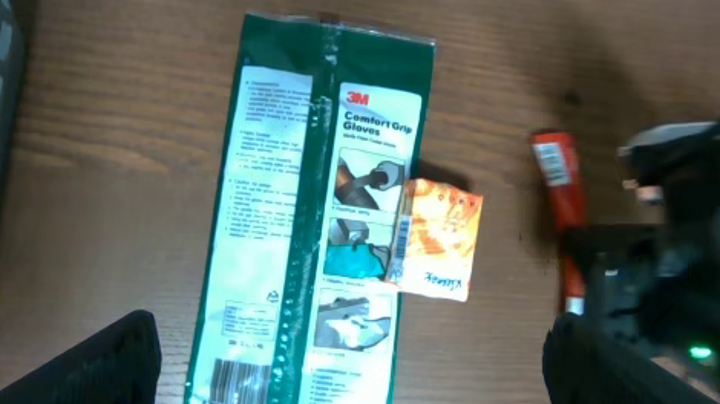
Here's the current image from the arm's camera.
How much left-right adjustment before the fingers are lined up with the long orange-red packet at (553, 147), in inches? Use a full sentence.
Lining my fingers up with the long orange-red packet at (553, 147) takes a sideways move of 6.1 inches to the right.
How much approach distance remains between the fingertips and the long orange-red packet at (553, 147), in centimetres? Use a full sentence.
To be level with the long orange-red packet at (553, 147), the gripper must still advance 27.0 centimetres.
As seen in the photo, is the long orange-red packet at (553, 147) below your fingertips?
No.
